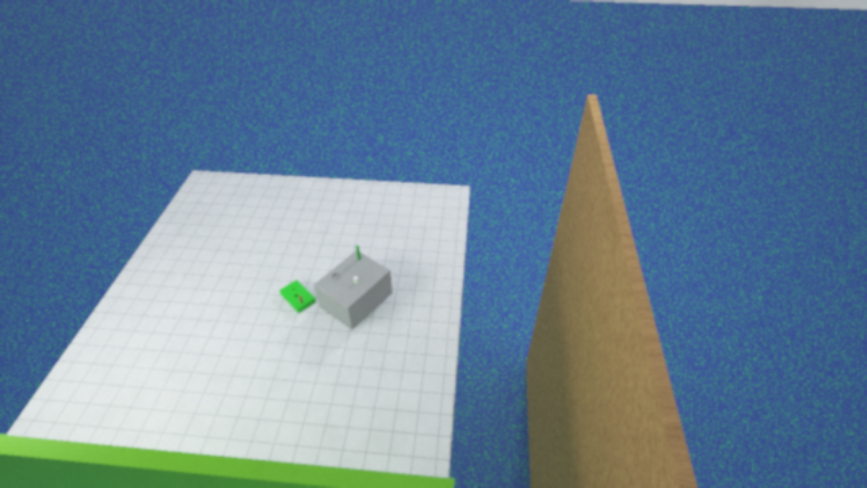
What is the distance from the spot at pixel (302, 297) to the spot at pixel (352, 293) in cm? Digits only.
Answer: 14
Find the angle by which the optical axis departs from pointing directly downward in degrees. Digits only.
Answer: 45
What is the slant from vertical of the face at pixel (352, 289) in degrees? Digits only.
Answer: 89
